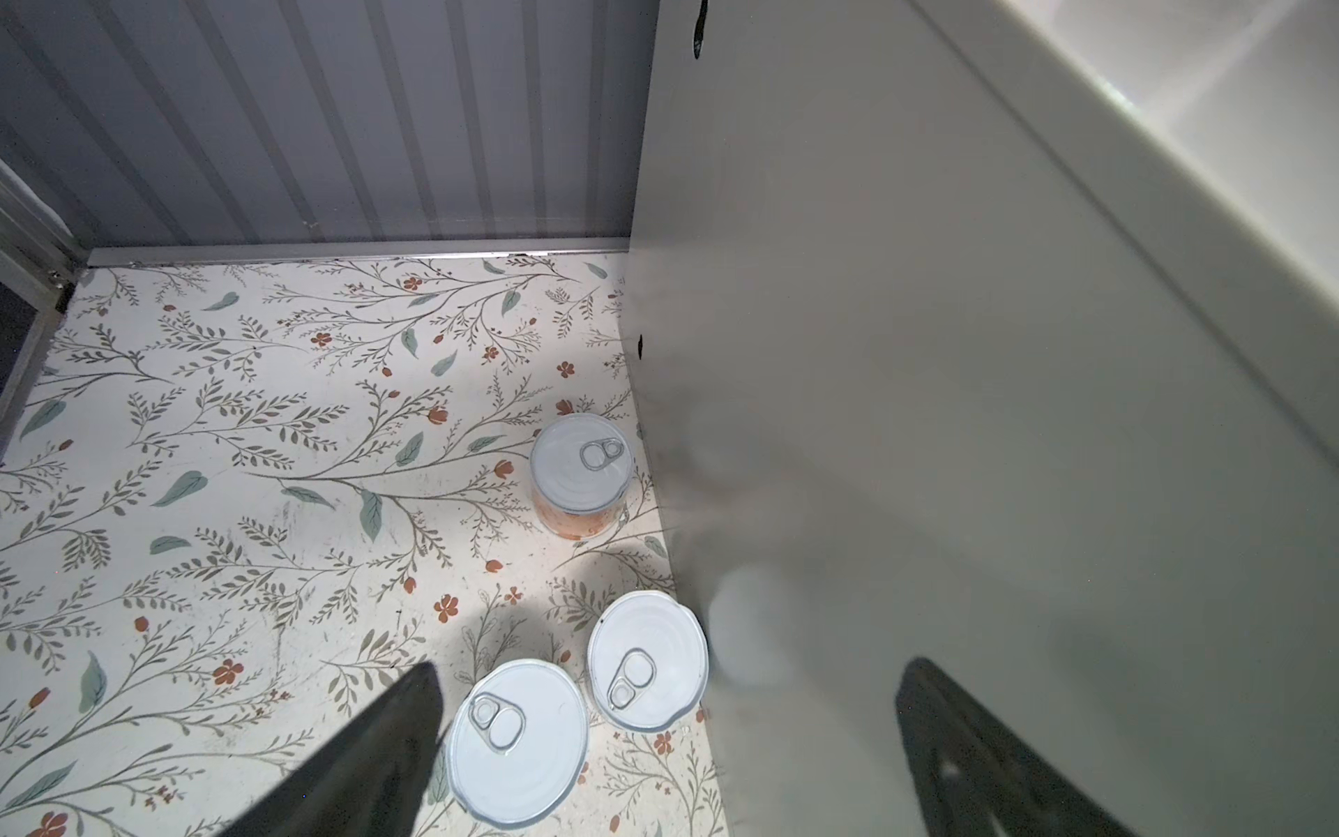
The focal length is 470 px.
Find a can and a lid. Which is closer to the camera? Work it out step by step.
Can: pixel (583, 451), depth: about 34.5 cm
Lid: pixel (518, 727), depth: about 26.2 cm
Depths: 26.2 < 34.5
Closer to the camera: lid
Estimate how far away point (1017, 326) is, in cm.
9.0
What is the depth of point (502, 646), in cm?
32.9
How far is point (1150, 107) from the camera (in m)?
0.072
